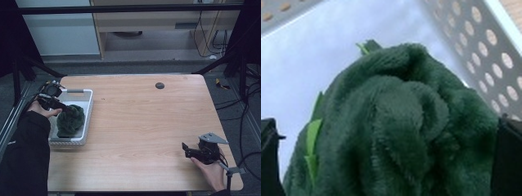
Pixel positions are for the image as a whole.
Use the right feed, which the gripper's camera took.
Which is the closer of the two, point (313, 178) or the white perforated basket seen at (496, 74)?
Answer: point (313, 178)
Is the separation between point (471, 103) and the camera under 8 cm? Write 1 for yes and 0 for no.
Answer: 0
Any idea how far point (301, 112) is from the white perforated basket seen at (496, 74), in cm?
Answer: about 12.4 cm
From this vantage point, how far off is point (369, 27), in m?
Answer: about 0.252 m
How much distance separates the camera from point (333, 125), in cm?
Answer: about 14.7 cm
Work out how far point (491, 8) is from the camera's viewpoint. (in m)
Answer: about 0.176 m
